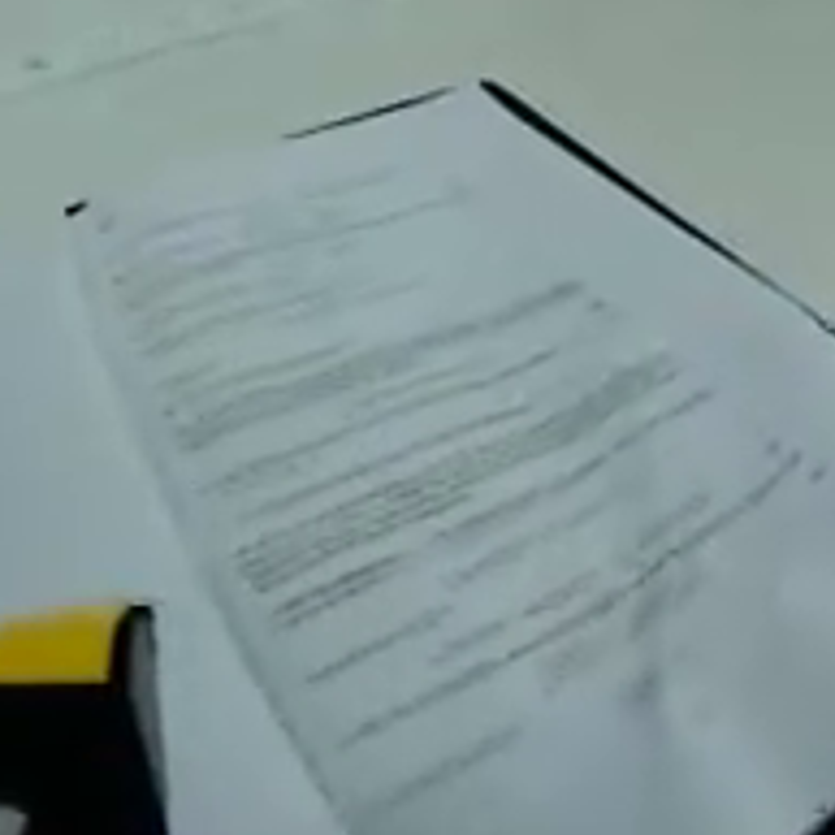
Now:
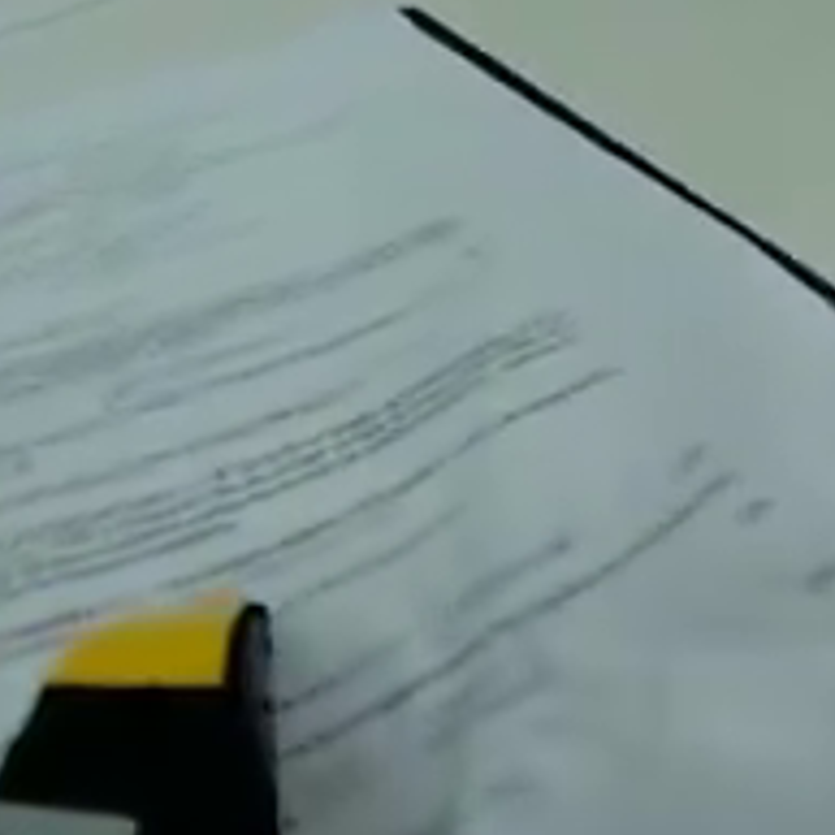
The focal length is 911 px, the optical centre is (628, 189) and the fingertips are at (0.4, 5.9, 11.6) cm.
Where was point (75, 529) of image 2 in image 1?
[348, 511]
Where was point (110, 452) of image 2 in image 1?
[361, 453]
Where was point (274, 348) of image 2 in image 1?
[466, 375]
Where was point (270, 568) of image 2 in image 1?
[503, 524]
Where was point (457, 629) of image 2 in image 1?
[639, 558]
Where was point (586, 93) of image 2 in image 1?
[638, 158]
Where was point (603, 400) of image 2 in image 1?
[714, 411]
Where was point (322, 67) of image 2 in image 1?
[430, 137]
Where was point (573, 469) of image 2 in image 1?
[704, 458]
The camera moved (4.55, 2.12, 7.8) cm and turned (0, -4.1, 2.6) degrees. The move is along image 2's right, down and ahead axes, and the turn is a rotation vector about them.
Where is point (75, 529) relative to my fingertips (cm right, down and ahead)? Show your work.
Match in image 1: (348, 511)
Lens distortion: too large to triangulate
Depth: about 12.6 cm
Right of the camera: about -9.4 cm
Down from the camera: about 5.8 cm
Offset = (right, down, depth) - fingertips = (-9.4, 5.8, 12.6) - (0.4, 5.9, 11.6) = (-9.8, -0.1, 1.0) cm
Between the fingers? no
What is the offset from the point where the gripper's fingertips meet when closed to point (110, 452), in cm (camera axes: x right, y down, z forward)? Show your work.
Match in image 1: (361, 453)
Lens distortion: too large to triangulate
Depth: about 14.1 cm
Right of the camera: about -9.4 cm
Down from the camera: about 4.8 cm
Offset = (right, down, depth) - fingertips = (-9.4, 4.8, 14.1) - (0.4, 5.9, 11.6) = (-9.8, -1.1, 2.5) cm
Between the fingers? no
